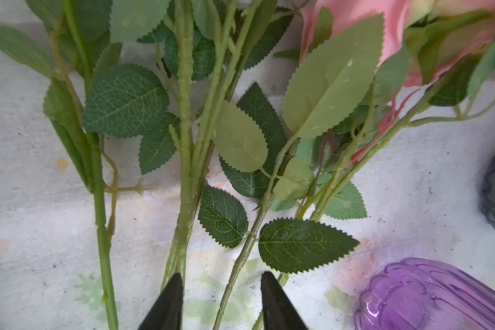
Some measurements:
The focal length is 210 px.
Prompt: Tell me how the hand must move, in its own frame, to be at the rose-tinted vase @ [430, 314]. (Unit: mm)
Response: I'd say 135 millimetres to the right, 55 millimetres down and 20 millimetres forward.

